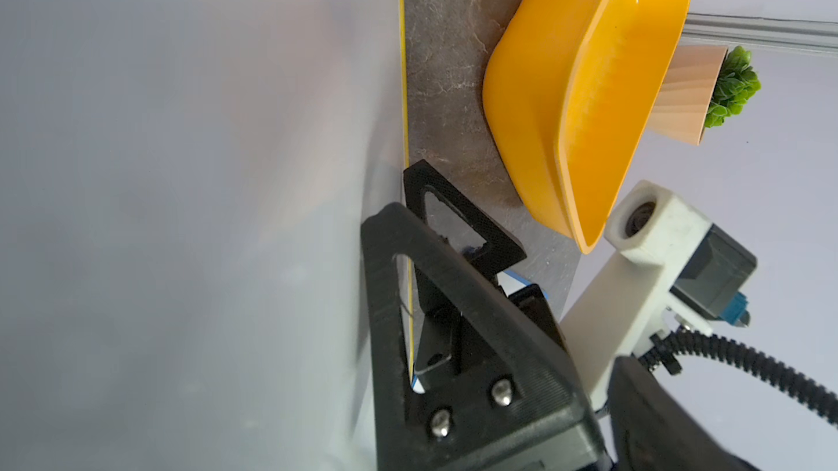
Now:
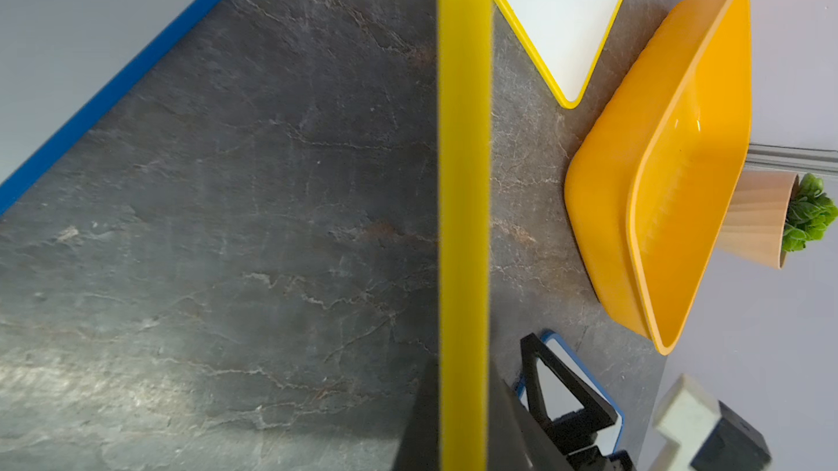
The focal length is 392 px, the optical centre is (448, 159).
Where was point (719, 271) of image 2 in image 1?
[641, 146]
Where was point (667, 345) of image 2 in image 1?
[589, 245]
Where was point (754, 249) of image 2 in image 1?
[679, 129]
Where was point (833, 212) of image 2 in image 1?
[755, 85]
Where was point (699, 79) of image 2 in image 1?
out of view
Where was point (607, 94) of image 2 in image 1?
out of view
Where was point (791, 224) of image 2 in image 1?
[715, 101]
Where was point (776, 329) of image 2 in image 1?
[686, 197]
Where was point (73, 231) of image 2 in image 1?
out of view
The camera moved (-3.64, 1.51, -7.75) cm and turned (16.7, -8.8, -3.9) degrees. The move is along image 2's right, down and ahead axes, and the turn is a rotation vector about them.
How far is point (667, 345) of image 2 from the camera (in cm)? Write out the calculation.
Same point in image 1: (589, 245)
Lens distortion: small, but non-square pixels can throw off triangulation
Estimated depth: about 39.9 cm
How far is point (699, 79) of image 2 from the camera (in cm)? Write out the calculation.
Same point in image 1: out of view, so can't triangulate
Estimated depth: about 52.3 cm
